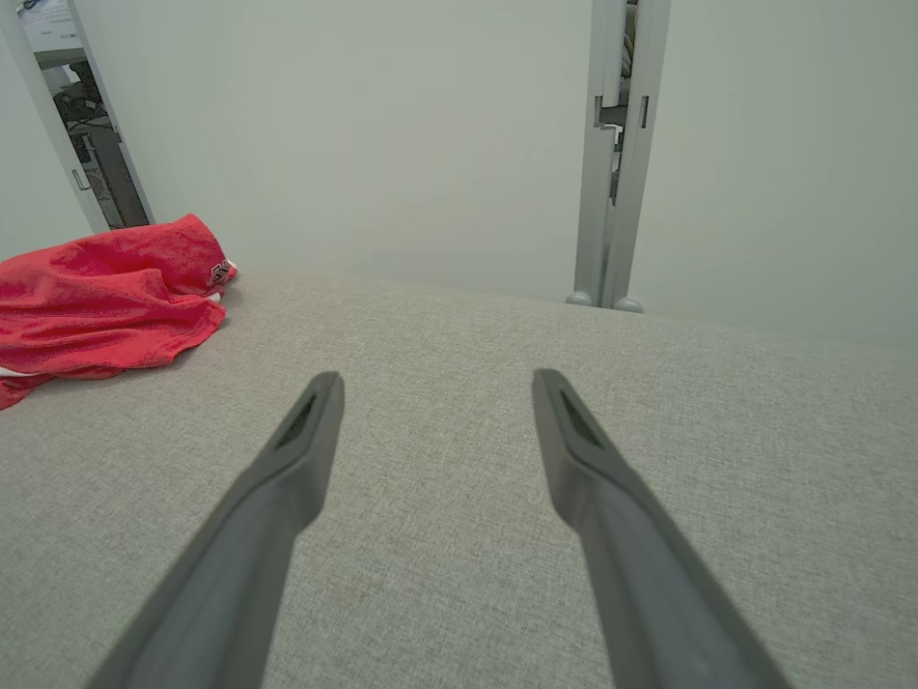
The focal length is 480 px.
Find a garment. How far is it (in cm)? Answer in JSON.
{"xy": [91, 307], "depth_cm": 37.2}
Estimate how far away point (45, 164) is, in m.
0.77
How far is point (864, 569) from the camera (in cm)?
19.1
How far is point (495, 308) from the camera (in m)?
0.42
